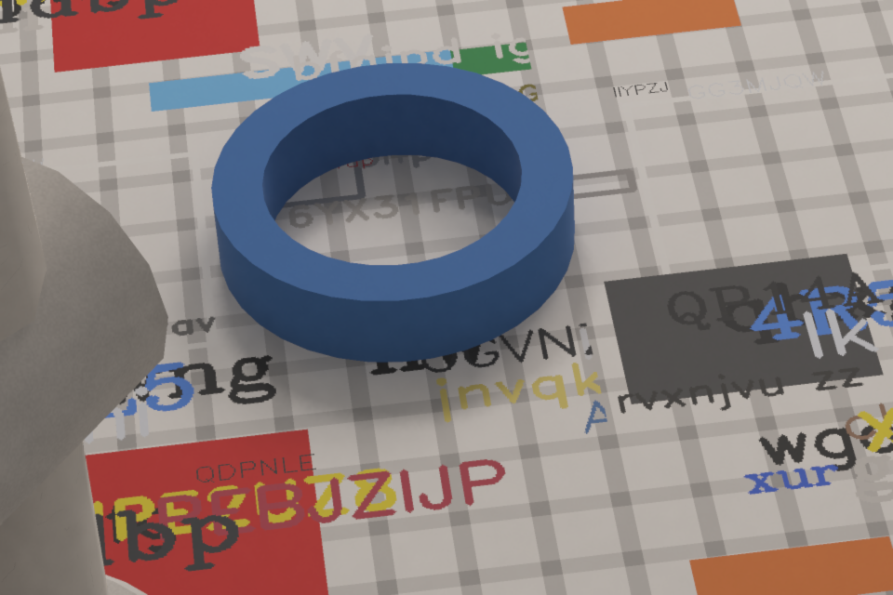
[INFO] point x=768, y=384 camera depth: 986 mm
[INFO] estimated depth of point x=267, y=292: 1000 mm
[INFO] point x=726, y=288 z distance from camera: 1016 mm
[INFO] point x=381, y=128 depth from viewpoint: 1059 mm
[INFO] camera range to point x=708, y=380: 988 mm
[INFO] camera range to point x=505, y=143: 1037 mm
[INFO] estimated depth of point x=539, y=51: 1100 mm
